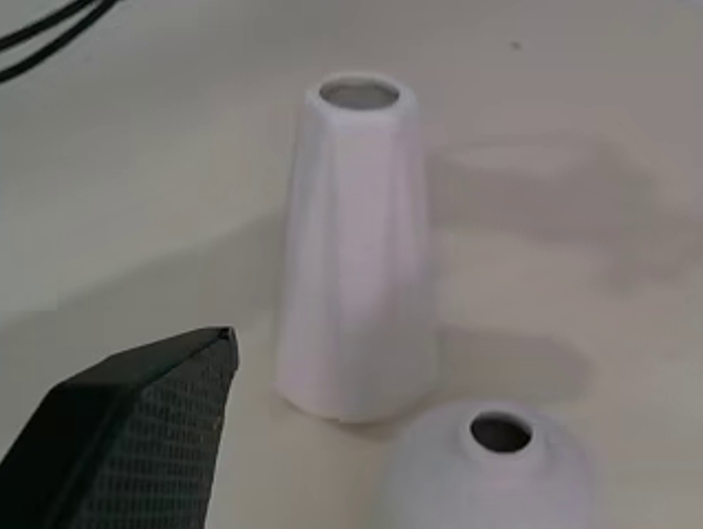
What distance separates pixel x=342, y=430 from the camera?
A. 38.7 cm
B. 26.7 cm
A. 38.7 cm
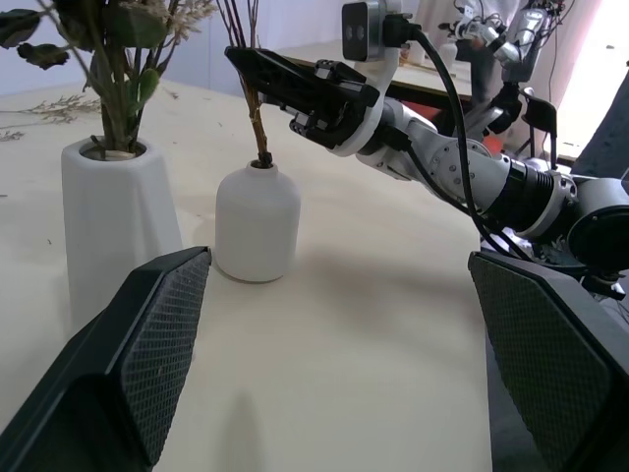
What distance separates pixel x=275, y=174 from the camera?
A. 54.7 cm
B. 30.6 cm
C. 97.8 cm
B. 30.6 cm
